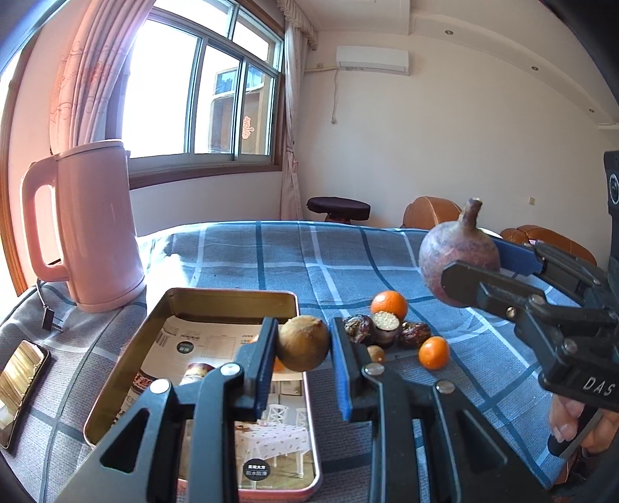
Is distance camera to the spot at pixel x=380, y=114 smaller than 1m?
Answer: nope
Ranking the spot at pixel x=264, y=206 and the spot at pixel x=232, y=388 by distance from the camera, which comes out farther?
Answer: the spot at pixel x=264, y=206
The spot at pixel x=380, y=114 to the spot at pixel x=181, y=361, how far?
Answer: 2.68m
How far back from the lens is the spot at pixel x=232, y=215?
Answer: 1.74m
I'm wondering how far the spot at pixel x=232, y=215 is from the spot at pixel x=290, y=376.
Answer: 1.70m
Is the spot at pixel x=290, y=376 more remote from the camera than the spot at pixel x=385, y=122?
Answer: nope
